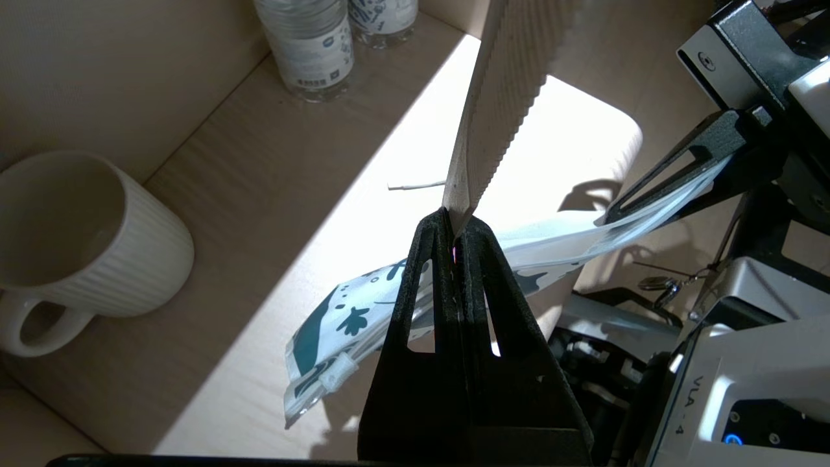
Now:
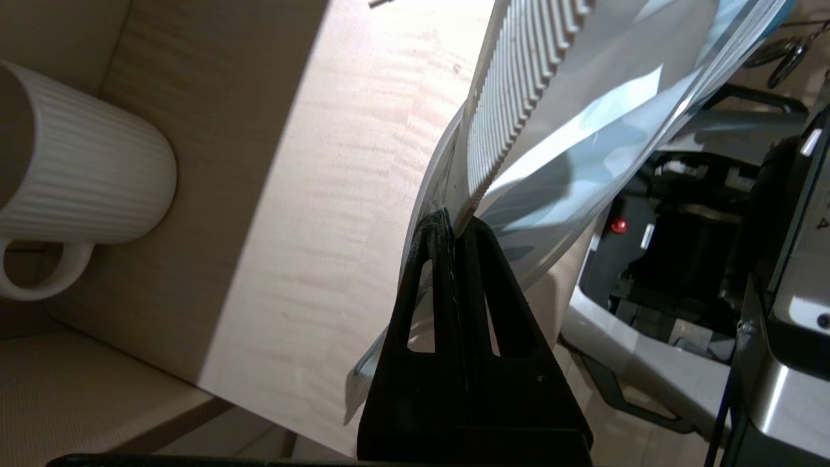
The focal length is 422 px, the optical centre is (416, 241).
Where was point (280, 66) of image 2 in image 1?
[307, 210]
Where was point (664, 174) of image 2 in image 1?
[574, 351]
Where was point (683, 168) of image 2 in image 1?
[590, 350]
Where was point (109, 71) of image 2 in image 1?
[160, 170]
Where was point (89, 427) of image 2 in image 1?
out of view
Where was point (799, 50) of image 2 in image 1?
[674, 289]
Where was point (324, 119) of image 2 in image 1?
[331, 261]
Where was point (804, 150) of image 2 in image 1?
[672, 368]
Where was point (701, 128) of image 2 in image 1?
[606, 320]
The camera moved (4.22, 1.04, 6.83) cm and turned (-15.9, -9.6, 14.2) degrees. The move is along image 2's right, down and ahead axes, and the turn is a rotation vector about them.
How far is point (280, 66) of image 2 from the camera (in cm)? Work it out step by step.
Match in image 1: (307, 210)
Lens distortion: small
Without the rotation = (307, 210) rotated by (15.9, 9.6, -14.2) degrees = (357, 111)
Disparity in x = 357 - 280 = 77 px
Pixels from centre = 357 - 416 = -59 px
Depth = (focal length * move right - pixels from centre * move ahead) / disparity = (422 * 4.22 - (-59) * 6.83) / 77 = (1780.84 - (-402.97)) / 77 = 2183.81 / 77 = 28.4 cm
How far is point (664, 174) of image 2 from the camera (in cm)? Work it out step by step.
Match in image 1: (574, 351)
Lens distortion: small
Without the rotation = (574, 351) rotated by (15.9, 9.6, -14.2) degrees = (666, 183)
Disparity in y = 183 - 174 = 9 px, too small to triangulate
Depth ~ 80.1 cm
